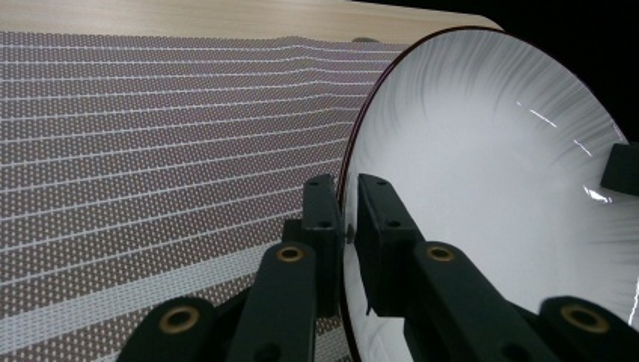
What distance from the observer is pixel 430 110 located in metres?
0.174

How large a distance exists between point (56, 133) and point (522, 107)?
0.786 feet

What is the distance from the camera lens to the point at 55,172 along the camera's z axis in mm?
141

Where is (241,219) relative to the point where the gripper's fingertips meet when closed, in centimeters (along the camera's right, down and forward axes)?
(-4.7, 1.1, 4.4)

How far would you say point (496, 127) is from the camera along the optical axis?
18.7 cm

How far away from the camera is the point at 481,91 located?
0.578 ft

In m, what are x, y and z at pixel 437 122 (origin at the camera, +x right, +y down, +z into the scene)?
(0.064, -0.032, 0.178)

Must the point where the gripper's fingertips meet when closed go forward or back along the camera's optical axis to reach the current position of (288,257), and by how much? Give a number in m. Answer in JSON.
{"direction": "back", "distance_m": 0.042}

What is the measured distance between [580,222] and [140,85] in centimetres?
26.5

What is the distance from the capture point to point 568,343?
0.168ft

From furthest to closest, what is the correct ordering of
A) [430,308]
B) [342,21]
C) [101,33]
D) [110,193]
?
[342,21]
[101,33]
[110,193]
[430,308]

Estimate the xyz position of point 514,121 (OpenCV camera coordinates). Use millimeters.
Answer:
(112, -34, 186)

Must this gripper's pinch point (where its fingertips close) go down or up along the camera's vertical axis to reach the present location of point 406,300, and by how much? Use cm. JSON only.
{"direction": "down", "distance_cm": 2.0}

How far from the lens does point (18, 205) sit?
129mm

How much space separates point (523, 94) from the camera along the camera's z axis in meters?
0.180

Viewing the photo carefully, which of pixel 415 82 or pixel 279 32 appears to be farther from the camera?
pixel 279 32

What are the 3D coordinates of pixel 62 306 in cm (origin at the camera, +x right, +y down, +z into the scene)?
(-9.2, 4.5, 11.6)

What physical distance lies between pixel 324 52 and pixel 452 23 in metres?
0.216

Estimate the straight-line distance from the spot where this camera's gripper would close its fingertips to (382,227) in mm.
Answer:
38

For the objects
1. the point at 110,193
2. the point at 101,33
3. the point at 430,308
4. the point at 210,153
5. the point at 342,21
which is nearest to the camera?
the point at 430,308

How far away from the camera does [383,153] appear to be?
0.546ft

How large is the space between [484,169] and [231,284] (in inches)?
6.00

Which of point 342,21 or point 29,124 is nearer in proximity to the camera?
point 29,124

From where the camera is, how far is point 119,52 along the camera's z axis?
0.629 ft

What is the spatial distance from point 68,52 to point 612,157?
300 mm

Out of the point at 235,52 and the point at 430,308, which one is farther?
the point at 235,52

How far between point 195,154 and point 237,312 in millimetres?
121
